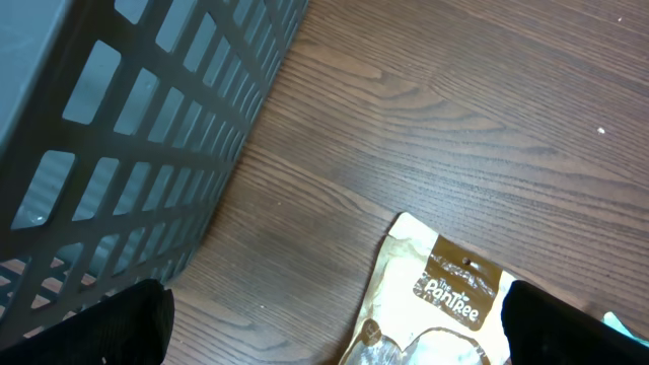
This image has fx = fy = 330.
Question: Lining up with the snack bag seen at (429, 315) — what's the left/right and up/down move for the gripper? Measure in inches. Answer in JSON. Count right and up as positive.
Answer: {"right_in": 3.7, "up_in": -6.7}

